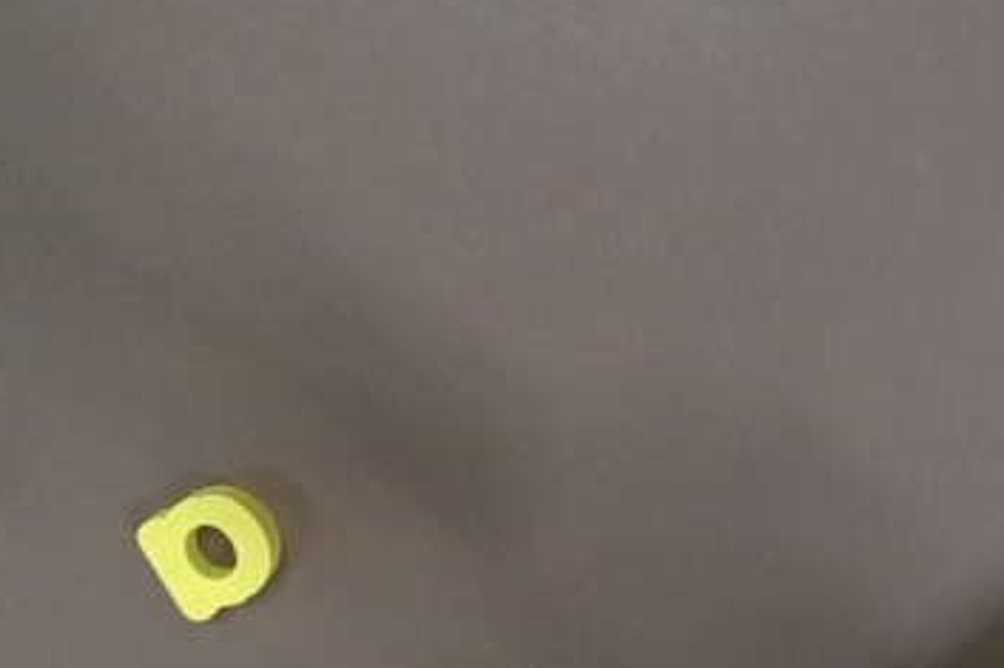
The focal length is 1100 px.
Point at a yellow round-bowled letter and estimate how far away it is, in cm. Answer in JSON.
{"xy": [214, 552], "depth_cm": 23.1}
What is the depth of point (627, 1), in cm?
20.6
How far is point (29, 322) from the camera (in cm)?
22.3
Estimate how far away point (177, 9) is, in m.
0.21
